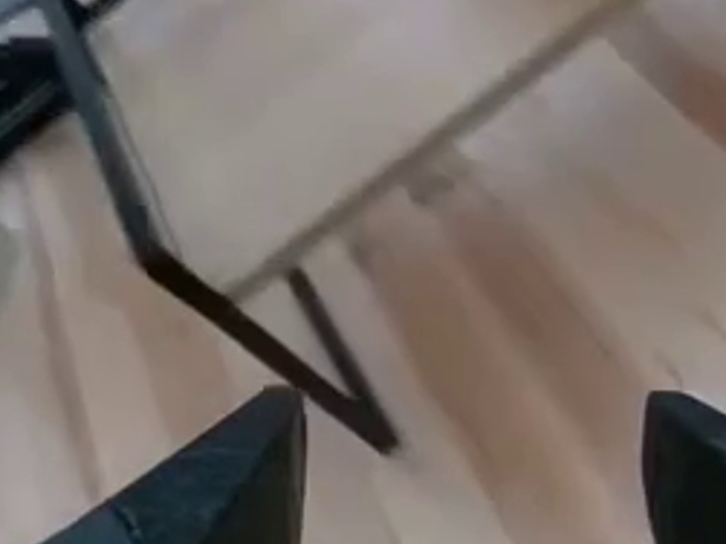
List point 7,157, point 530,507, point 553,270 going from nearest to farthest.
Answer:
point 530,507 → point 553,270 → point 7,157

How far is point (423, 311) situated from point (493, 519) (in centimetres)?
11.3

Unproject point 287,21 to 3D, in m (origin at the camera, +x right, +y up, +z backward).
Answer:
(-0.030, 0.102, -0.384)

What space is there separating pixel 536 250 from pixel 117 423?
0.825 feet

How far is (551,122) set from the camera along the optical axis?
48.7 centimetres

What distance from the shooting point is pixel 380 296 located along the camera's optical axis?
48.4cm

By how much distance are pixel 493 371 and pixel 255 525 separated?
0.357 metres

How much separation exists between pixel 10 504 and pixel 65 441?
46 mm

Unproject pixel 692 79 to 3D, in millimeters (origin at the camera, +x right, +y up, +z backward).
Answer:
(163, 95, -458)

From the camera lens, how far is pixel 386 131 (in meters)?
0.327

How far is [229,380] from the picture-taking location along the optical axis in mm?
504

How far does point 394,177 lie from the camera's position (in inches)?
12.66

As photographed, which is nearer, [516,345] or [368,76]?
[368,76]

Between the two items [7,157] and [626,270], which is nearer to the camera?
[626,270]

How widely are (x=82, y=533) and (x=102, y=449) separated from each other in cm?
47.3

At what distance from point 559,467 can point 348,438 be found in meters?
0.107

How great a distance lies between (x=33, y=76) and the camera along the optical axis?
26.49 inches

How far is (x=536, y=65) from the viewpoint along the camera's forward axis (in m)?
0.316

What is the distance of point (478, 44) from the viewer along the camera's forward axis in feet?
1.073

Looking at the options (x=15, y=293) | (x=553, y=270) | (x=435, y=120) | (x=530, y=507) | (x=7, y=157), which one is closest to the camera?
(x=435, y=120)

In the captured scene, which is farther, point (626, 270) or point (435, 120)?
point (626, 270)

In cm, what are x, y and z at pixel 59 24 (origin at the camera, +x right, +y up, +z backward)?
(-13.1, 10.7, -41.1)

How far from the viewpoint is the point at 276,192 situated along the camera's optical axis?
337mm
